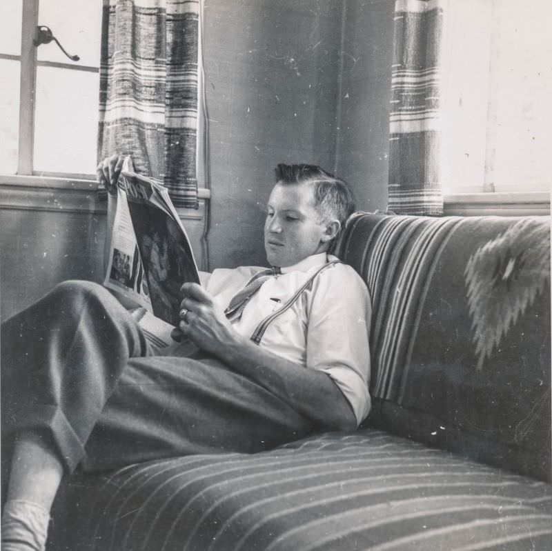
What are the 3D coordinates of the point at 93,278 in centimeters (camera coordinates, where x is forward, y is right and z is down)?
(116, -32, 0)

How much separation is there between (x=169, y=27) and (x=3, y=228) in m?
0.59

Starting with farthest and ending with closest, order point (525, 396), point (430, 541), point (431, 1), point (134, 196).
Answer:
point (431, 1), point (134, 196), point (525, 396), point (430, 541)

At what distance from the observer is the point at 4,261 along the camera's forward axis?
2.95 ft

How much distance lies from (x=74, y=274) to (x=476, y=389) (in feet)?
2.31

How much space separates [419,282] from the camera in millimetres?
1137

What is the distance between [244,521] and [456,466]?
1.16ft

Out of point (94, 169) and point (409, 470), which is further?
point (94, 169)

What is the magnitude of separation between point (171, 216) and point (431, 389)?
0.50 meters

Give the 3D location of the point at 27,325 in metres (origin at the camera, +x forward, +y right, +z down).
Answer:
(0.96, -0.36, 0.07)

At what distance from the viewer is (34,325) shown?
3.16 feet

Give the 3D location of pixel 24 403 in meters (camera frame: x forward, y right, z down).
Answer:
(0.88, -0.34, 0.17)

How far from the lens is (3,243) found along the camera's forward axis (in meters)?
1.24

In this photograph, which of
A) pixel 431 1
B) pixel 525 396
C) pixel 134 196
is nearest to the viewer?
pixel 525 396

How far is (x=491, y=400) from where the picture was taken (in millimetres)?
985

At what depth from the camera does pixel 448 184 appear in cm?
147

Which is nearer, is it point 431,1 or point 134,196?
point 134,196

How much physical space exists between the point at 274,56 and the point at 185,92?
240mm

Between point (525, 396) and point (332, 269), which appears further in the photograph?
point (332, 269)

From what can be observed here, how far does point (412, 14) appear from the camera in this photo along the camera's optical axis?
1385mm

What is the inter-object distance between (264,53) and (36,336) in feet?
2.34

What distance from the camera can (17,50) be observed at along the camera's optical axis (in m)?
0.88

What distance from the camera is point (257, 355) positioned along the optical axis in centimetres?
111
